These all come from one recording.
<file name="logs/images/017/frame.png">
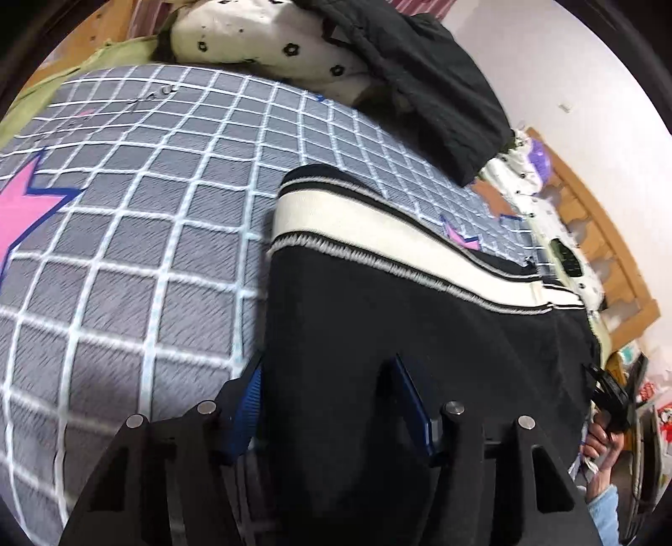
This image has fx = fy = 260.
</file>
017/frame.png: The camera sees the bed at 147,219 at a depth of 4.7 inches.
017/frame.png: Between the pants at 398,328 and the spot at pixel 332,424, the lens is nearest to the spot at pixel 332,424.
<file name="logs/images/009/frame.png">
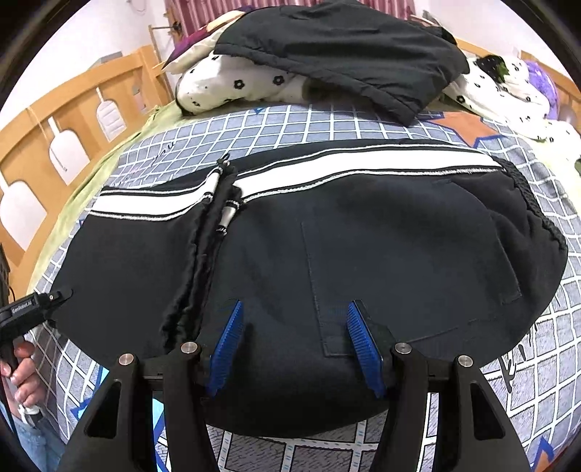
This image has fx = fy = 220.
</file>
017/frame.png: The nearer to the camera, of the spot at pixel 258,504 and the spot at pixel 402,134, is the spot at pixel 258,504.
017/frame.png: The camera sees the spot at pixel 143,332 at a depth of 3.6 inches.
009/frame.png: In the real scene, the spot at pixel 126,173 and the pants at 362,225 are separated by 21.3 inches, point to point.
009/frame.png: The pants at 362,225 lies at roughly 7.2 inches from the camera.
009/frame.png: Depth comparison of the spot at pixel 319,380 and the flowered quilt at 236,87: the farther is the flowered quilt at 236,87.
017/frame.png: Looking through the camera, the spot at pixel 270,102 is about 10.0 inches away.
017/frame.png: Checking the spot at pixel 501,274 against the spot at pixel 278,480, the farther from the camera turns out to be the spot at pixel 501,274.
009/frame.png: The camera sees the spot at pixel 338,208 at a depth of 7.8 inches.
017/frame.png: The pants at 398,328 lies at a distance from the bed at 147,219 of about 6.0 inches.
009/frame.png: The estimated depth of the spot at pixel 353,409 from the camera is 3.9 inches.
